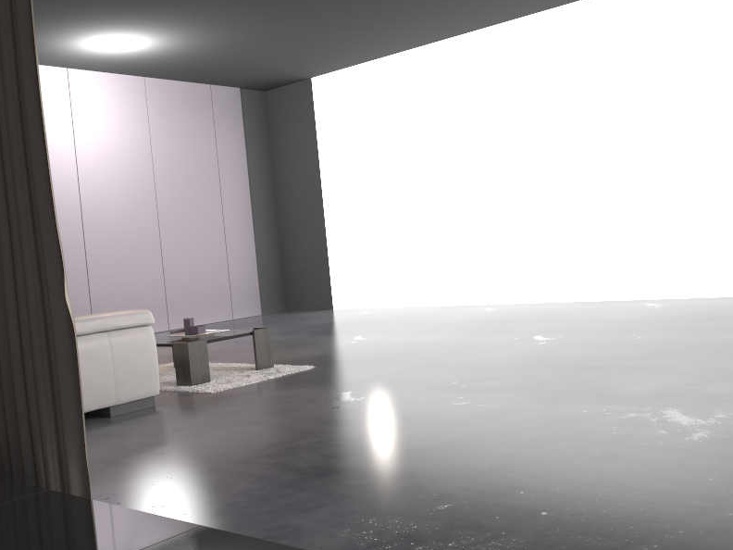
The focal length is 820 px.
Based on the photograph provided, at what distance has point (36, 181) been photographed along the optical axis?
1940 millimetres

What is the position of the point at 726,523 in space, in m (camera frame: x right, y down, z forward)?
(0.88, 0.61, 2.04)

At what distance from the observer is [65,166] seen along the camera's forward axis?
869cm

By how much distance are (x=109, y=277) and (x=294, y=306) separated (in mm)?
2779

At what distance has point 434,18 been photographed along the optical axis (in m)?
8.26

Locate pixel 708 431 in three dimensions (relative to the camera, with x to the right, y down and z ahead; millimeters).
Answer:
(1195, 548, 2912)

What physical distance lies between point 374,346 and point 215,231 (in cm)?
459

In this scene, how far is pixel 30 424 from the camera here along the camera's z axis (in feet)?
6.90

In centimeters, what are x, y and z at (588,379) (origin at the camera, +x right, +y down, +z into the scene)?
(110, 52, 412)

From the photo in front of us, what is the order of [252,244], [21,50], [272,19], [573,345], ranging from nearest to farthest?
[21,50] < [573,345] < [272,19] < [252,244]

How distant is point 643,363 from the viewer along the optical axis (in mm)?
4431

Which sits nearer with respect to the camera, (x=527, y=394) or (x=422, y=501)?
(x=422, y=501)

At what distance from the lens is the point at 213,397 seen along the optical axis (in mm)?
4585

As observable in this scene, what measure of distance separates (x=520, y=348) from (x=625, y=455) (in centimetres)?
272

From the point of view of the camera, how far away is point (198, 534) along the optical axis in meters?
1.38

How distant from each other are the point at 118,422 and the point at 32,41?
2565 mm

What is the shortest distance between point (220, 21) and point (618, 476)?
6.32 meters

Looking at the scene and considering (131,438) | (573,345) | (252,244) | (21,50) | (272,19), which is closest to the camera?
(21,50)

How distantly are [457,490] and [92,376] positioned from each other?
234 cm

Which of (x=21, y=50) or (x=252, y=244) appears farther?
(x=252, y=244)

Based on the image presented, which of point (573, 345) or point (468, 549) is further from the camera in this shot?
point (573, 345)

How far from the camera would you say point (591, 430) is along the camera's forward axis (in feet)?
10.1

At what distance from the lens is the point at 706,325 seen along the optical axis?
18.8ft
